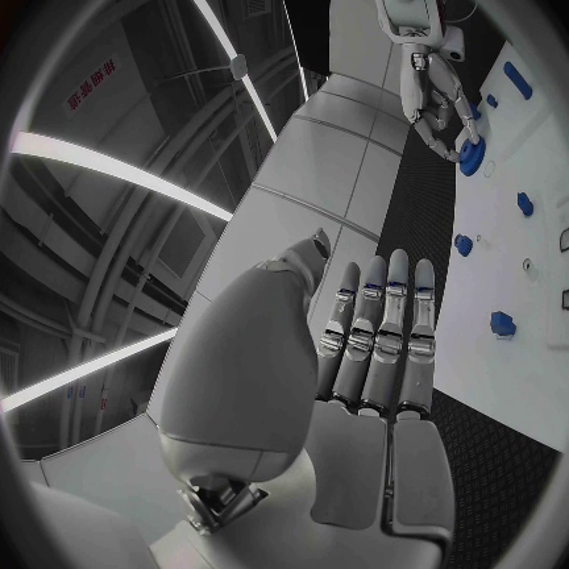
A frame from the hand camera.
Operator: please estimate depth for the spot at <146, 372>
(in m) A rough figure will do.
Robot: Estimated at 2.52 meters.
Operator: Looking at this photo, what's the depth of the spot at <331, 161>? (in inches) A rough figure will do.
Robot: The depth is 58 inches.
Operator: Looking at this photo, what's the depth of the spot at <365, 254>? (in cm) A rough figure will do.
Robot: That's 119 centimeters.
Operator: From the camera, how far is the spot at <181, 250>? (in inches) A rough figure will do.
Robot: Roughly 105 inches from the viewpoint.
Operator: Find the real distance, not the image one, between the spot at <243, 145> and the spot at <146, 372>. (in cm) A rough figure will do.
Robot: approx 369 centimeters
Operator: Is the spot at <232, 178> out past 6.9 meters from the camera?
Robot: Nope
